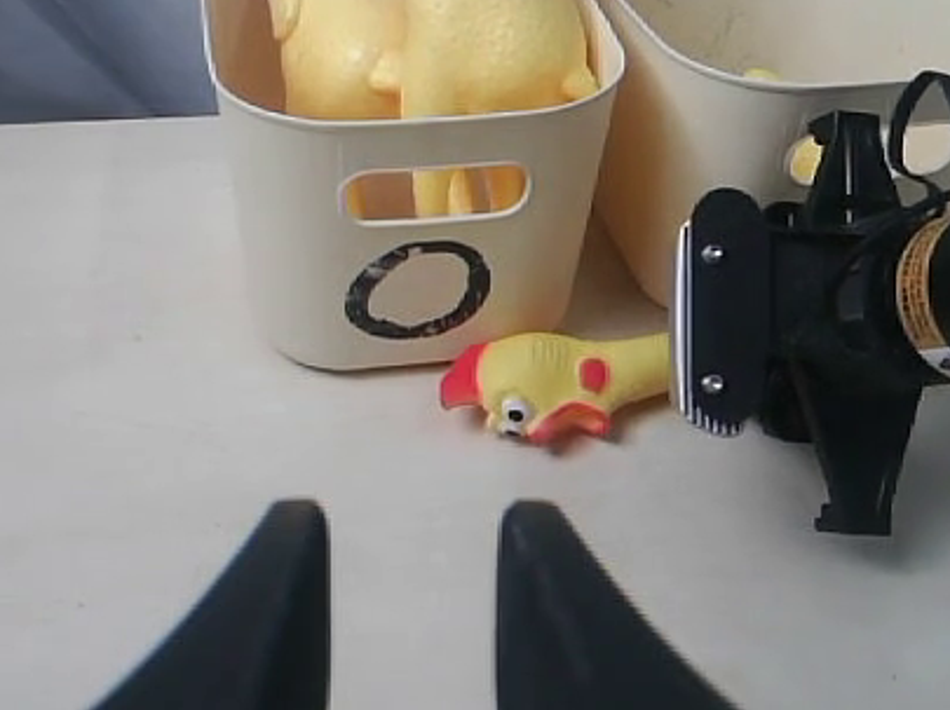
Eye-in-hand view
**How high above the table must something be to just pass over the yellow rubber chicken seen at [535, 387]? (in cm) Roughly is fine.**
4

